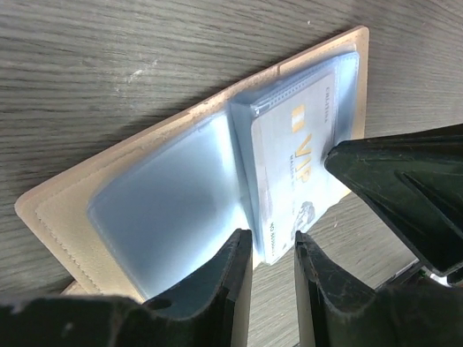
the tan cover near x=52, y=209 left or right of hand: left
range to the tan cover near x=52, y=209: 102 millimeters
